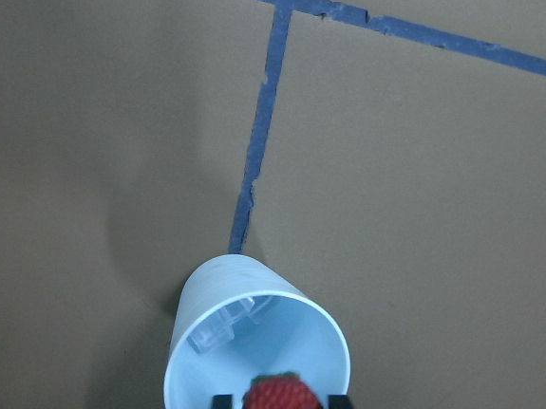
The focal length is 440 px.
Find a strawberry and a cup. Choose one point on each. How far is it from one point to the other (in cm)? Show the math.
Strawberry: pixel (281, 390), depth: about 15.3 cm
Cup: pixel (310, 338), depth: about 21.3 cm
Offset across the image: about 1.9 cm
Depth offset = 21.3 - 15.3 = 6.0 cm
Distance = sqrt(offset across the image^2 + depth offset^2) = sqrt(1.9^2 + 6.0^2) = 6.3 cm
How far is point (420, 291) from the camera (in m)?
0.28
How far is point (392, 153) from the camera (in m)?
0.26
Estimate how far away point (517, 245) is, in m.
0.29
